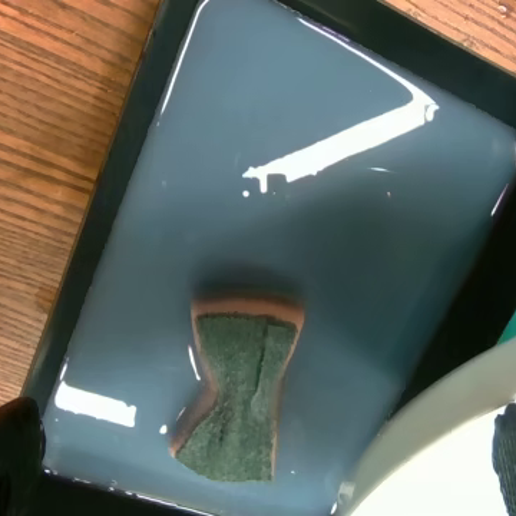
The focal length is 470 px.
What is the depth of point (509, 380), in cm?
10.8
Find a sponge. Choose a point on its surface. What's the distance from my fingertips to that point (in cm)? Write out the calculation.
Where the fingertips would meet: at (265, 423), depth ≈ 9.5 cm
Sponge: at (247, 328), depth ≈ 20.8 cm
Ahead = object depth − fingertip depth = 20.8 − 9.5 = 11.3 cm
Right of the fingertips ≈ -0.9 cm
Down from the fingertips ≈ -0.3 cm
Distance = √(ahead² + right² + down²) = √(11.3² + (-0.9)² + (-0.3)²) = 11.3 cm
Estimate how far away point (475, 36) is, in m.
0.216
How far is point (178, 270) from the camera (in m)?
0.222
